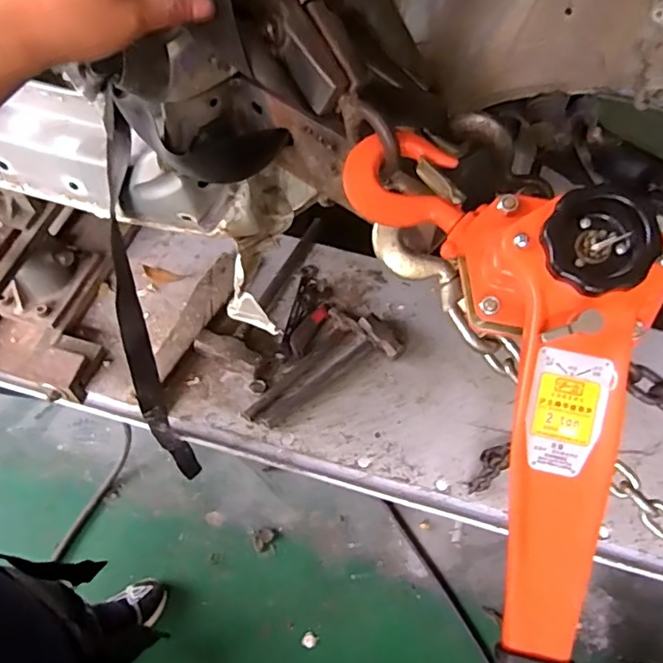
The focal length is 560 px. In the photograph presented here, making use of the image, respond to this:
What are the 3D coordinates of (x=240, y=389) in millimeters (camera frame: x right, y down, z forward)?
(-175, 114, 1079)

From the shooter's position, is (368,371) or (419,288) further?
(419,288)

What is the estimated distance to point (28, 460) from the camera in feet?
4.969

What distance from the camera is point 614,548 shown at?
3.237ft

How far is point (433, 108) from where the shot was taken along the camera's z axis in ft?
2.141

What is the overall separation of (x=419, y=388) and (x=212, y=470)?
0.705m

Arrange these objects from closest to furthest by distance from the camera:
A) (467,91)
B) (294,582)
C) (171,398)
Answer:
(467,91) < (171,398) < (294,582)

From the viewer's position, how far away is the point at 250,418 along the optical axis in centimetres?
104.2

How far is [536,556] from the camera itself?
1.268 ft

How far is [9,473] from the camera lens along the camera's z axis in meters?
1.500

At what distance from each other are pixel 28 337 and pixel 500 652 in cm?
102.9

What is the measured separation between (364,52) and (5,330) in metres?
0.874

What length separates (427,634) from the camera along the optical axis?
51.36 inches

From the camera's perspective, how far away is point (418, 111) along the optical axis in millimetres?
639

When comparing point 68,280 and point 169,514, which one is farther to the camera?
point 169,514

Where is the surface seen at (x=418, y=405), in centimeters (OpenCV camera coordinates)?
(16.9, 14.5, 107.9)

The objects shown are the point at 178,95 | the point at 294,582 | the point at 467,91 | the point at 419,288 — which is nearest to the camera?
the point at 178,95

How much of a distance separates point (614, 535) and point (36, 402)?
1.490m

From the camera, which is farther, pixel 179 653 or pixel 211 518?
pixel 211 518

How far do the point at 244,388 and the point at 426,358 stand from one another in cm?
36.8

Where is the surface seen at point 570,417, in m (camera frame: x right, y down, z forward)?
(0.172, 0.063, 0.401)

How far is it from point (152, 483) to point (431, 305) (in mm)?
877

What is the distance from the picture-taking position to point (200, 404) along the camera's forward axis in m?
1.057
